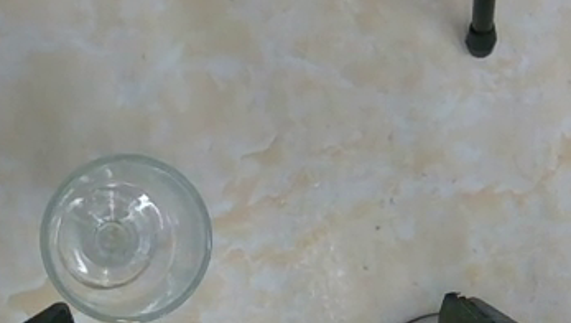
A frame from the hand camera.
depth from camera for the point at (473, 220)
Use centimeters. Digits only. 46.3
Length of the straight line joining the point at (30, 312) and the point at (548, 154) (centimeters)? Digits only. 34.6
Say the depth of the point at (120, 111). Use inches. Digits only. 15.6
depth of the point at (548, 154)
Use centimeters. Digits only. 48.7
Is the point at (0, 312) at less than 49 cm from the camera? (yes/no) Yes.
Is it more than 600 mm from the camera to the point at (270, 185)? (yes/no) No.
